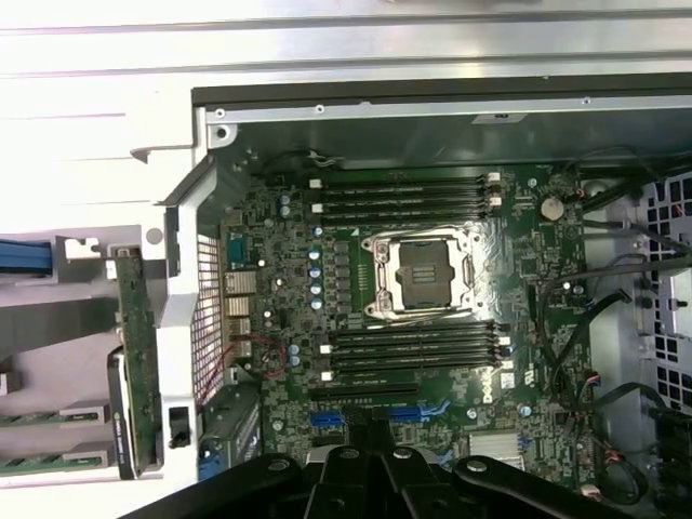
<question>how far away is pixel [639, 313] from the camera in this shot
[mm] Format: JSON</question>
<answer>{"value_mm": 373}</answer>
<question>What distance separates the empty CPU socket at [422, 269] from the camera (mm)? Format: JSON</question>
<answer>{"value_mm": 360}</answer>
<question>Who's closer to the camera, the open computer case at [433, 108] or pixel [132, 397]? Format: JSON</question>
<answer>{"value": "open computer case at [433, 108]"}</answer>
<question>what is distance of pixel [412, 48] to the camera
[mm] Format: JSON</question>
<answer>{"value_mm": 386}</answer>
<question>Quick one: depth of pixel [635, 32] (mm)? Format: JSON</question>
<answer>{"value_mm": 390}</answer>
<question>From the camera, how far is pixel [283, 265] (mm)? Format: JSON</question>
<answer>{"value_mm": 360}</answer>
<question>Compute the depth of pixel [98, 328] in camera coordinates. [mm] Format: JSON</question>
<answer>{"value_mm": 356}</answer>
